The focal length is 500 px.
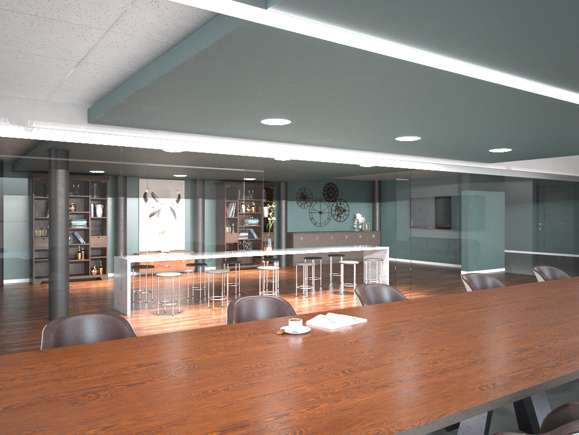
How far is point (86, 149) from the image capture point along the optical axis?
4364 millimetres

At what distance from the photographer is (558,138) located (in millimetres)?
5037

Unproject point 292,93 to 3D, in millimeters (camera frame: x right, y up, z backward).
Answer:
(16, 787, -3179)

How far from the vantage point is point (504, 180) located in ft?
25.9

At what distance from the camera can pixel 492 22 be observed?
78.9 inches

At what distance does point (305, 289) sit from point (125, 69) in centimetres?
582

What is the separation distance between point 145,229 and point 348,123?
2089mm

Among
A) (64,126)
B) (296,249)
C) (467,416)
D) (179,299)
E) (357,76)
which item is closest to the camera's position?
(467,416)

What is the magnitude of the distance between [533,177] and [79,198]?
281 inches

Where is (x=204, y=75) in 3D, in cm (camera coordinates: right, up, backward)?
(-47, 79, -278)

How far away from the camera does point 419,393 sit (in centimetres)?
156

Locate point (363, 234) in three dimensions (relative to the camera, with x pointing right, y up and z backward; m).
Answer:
(2.01, -0.45, -13.56)

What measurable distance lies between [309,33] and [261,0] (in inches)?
11.3

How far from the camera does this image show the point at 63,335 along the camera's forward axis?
7.89 feet

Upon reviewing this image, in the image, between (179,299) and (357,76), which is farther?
(179,299)

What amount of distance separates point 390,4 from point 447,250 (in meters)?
5.75

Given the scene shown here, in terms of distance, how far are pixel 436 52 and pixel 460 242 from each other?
5.35 meters

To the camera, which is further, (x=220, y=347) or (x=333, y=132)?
(x=333, y=132)

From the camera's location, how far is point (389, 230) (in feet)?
45.9

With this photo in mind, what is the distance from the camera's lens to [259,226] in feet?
17.6

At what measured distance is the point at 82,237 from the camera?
435 centimetres

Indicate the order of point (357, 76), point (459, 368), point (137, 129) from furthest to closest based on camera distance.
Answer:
point (137, 129), point (357, 76), point (459, 368)

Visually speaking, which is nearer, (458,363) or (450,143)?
(458,363)
